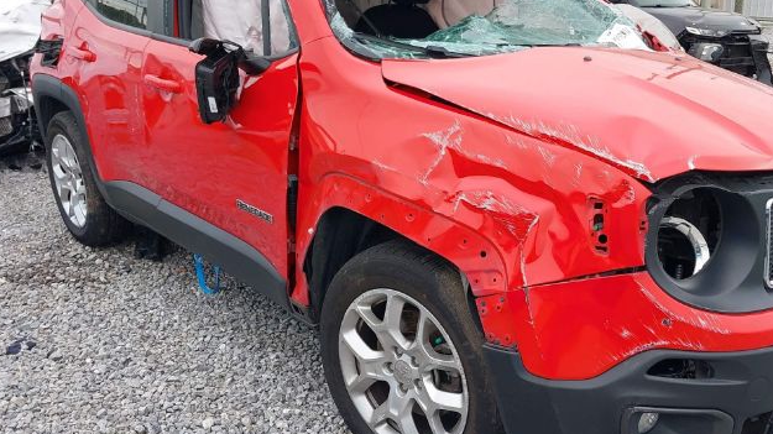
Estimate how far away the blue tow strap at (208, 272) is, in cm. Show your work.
Edges: (200, 254), (207, 294)
Physical span ≈ 21.5 cm
Apparent span = √((207 − 200)² + (294 − 254)²) = 41 px
Focal length ≈ 740 px
Distance from the camera = focal length × physical span ÷ apparent span = 740 × 21.5 ÷ 41 = 388.0 cm
